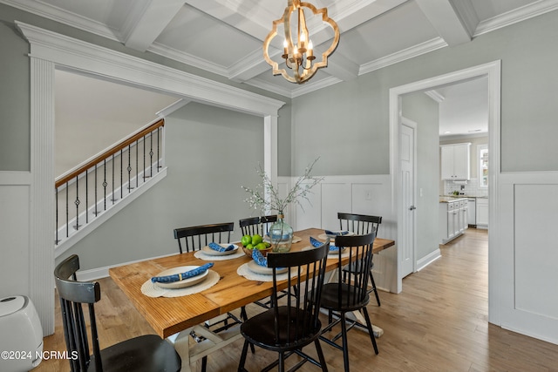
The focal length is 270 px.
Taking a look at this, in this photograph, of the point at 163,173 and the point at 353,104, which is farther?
the point at 163,173

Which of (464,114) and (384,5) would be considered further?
(464,114)

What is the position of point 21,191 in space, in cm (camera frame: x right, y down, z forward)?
(-204, 4, 213)

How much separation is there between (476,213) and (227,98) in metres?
7.70

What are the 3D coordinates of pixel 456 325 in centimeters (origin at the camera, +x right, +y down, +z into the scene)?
(160, 126, 242)

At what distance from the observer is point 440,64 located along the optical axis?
2.75 m

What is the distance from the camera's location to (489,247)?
8.19 ft

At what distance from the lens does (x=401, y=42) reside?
9.11 feet

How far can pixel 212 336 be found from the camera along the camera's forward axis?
1.72 metres

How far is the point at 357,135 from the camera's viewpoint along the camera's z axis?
3465 mm

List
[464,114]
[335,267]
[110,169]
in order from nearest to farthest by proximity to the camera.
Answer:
[335,267]
[110,169]
[464,114]

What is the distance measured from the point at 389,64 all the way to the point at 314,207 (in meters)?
2.08

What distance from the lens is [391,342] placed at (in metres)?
2.16

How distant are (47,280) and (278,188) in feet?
9.20

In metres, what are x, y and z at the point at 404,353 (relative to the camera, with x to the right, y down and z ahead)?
(0.94, 1.26, 2.03)

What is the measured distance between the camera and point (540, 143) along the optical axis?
7.30 feet

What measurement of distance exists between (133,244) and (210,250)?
8.61 ft

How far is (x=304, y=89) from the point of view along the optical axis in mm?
4031

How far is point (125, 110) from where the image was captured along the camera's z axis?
4.64 m

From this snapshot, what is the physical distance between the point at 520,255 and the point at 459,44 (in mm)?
2026

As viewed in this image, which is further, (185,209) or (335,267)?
(185,209)

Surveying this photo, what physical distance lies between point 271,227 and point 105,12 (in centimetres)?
227

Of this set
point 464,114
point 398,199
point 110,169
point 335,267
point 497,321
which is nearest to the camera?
point 335,267
